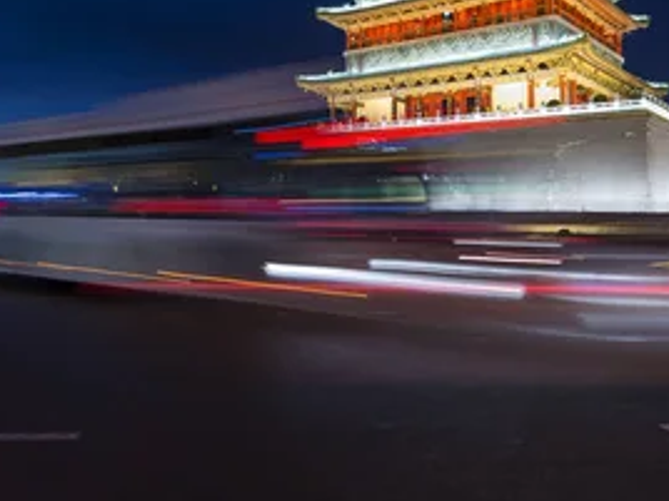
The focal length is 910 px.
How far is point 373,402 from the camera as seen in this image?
5.83 meters

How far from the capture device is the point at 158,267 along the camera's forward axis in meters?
14.8

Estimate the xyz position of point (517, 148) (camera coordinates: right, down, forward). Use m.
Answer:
(2.59, -1.46, 13.36)

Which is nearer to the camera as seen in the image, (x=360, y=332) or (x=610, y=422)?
(x=610, y=422)

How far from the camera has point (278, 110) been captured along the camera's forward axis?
42.0 feet

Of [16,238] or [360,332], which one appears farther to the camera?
[16,238]

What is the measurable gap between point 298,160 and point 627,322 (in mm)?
4565

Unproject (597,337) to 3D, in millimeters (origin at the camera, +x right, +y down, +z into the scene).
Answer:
(2596, 872, 9316)

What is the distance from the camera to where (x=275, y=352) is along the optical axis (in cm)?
797

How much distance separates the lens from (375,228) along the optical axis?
12.0 m

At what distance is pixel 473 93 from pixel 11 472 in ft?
148

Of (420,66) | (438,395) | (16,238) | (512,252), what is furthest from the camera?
(420,66)

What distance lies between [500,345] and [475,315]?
7.81 ft

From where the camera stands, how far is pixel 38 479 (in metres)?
3.95

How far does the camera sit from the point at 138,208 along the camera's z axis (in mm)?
14213

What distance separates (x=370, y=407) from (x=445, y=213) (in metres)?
6.25

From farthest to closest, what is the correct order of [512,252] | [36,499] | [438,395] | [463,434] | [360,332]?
[512,252]
[360,332]
[438,395]
[463,434]
[36,499]

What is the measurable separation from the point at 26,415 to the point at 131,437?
0.91m

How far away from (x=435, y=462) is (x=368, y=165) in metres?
7.70

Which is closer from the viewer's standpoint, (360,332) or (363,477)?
(363,477)

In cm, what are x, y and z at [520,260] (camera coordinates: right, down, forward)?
(232, 13, 1176)

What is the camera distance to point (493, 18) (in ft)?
153

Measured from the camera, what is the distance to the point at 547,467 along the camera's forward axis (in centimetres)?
438
